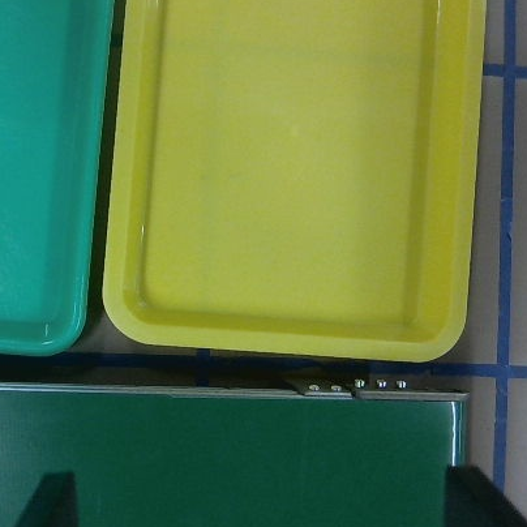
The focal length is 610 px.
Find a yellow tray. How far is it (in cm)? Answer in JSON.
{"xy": [294, 191], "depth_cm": 46.0}
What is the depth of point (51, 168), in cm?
44.1
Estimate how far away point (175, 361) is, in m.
0.45
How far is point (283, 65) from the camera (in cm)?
46.1
